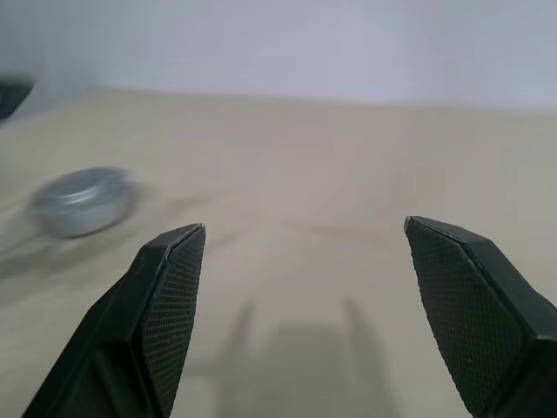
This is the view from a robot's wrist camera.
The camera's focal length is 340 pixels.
* **larger camera distance the lid @ (83, 199) or the surface at (495, 304):** lid @ (83, 199)
* **point-to-point distance the surface at (79, 32)–the lid @ (83, 199) (mm):** 769
* **spatial distance the surface at (229, 404) to the surface at (449, 229) (mm):** 160
